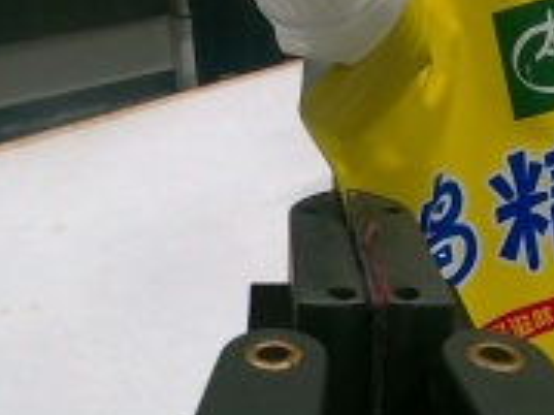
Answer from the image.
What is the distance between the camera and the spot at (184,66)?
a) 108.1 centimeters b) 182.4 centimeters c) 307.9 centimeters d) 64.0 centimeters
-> b
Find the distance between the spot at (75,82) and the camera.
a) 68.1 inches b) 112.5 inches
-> a
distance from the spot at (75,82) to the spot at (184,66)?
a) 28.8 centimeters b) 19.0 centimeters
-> a
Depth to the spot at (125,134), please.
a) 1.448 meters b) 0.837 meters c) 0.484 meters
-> c
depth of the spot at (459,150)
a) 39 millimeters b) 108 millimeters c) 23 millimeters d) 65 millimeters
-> b
